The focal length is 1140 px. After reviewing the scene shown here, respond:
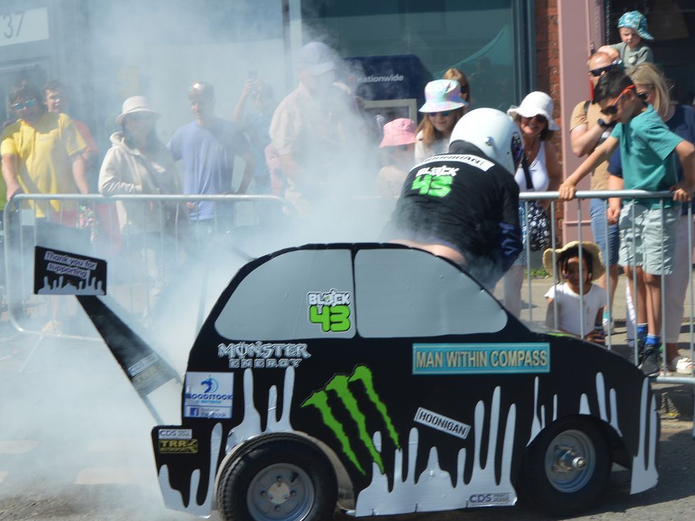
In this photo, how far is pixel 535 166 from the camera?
692 centimetres

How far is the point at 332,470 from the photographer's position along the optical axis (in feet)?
13.1

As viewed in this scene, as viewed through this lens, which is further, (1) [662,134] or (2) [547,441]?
(1) [662,134]

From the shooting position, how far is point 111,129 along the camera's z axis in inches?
413

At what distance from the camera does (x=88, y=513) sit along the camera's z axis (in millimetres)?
4455

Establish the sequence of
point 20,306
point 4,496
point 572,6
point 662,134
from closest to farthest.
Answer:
point 4,496, point 662,134, point 20,306, point 572,6

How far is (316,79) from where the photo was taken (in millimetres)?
7903

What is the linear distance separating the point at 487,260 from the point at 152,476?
168 cm

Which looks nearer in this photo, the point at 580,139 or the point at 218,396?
the point at 218,396

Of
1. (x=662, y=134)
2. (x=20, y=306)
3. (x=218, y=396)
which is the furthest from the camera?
(x=20, y=306)

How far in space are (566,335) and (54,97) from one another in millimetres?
5070

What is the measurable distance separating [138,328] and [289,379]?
75.0 inches

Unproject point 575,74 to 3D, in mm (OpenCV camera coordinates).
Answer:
(2131, -1748, 10783)

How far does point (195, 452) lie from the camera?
154 inches

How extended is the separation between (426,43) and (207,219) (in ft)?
15.9

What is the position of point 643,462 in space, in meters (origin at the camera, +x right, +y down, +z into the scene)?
(1.13, 0.77, 4.44)

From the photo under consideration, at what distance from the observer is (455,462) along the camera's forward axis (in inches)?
163

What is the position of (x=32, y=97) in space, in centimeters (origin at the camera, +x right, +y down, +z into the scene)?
(-221, -115, 790)

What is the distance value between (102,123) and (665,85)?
5804 mm

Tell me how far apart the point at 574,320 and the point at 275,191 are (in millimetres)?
2452

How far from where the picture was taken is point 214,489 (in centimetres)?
394

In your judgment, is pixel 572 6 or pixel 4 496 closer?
pixel 4 496

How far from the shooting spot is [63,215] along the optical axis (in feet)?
22.9
